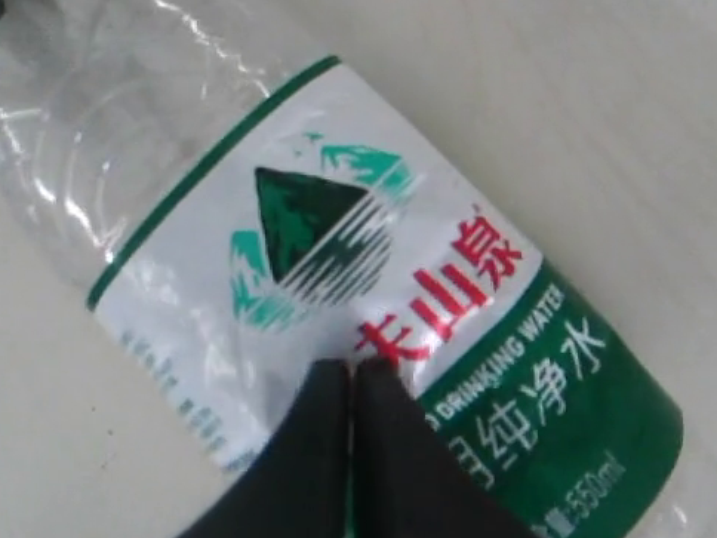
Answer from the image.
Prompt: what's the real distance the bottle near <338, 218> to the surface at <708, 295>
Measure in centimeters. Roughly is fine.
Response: 8cm

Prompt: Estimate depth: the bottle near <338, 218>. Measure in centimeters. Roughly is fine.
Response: 13cm

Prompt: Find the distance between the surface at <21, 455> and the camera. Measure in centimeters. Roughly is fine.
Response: 20cm

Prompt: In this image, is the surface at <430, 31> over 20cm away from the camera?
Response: No

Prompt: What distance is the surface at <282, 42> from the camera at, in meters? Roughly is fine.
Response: 0.16m

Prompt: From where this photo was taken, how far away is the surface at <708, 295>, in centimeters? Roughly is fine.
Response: 15cm

